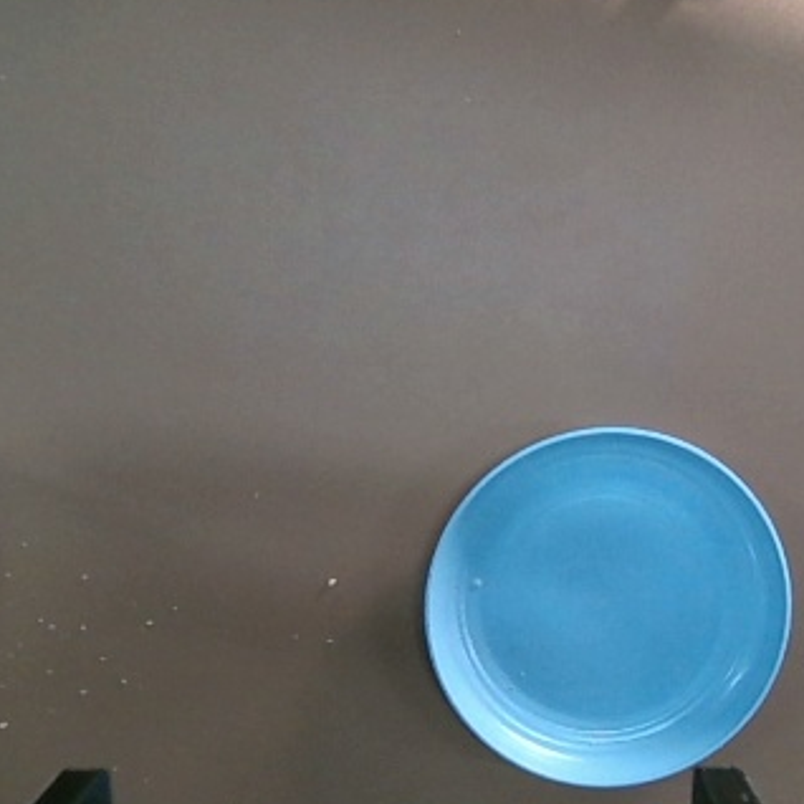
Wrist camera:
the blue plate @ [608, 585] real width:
19.8cm.
